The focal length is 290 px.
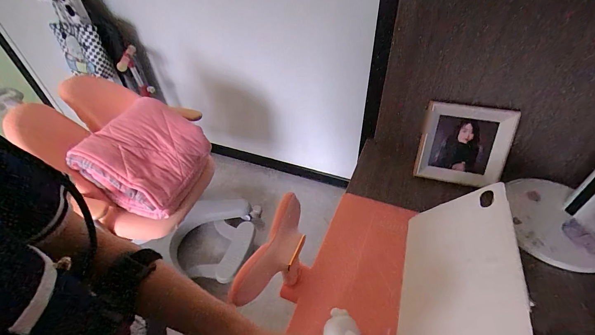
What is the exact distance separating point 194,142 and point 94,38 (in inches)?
33.02

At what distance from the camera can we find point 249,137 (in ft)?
5.56

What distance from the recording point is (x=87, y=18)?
4.218 feet

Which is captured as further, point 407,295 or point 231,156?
point 231,156

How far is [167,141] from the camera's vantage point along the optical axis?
93.9 centimetres

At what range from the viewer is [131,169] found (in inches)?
33.57

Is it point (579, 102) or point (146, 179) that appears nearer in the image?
point (579, 102)

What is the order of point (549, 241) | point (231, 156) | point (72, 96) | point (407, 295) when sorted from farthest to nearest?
point (231, 156), point (72, 96), point (549, 241), point (407, 295)

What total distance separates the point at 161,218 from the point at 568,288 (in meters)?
1.02

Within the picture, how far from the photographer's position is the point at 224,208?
1.47 meters

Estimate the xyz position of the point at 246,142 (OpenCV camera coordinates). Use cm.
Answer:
(-30.8, -15.1, 172.9)

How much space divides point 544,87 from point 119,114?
114.5cm

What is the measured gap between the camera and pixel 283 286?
0.53 meters

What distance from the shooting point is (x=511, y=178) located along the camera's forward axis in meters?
0.69

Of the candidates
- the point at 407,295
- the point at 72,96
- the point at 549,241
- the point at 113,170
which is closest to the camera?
the point at 407,295

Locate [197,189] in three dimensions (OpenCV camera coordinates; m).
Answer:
(-0.348, 0.076, 1.000)

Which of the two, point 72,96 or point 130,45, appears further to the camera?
point 130,45

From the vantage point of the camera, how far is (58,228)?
0.875ft

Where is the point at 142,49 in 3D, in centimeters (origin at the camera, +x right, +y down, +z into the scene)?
(-79.4, -60.6, 146.6)

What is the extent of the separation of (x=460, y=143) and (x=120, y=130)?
0.97 meters

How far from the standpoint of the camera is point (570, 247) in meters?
0.54

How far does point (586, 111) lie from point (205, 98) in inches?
59.37

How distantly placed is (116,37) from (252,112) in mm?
703
